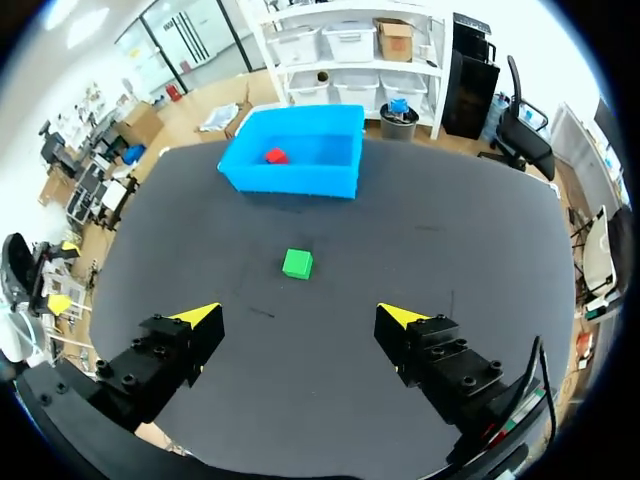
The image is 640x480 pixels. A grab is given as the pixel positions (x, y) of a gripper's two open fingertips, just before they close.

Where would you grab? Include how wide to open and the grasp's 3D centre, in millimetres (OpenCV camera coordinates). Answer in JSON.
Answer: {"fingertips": [[282, 263], [319, 270]], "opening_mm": 51, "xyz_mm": [-11, 43, 275]}

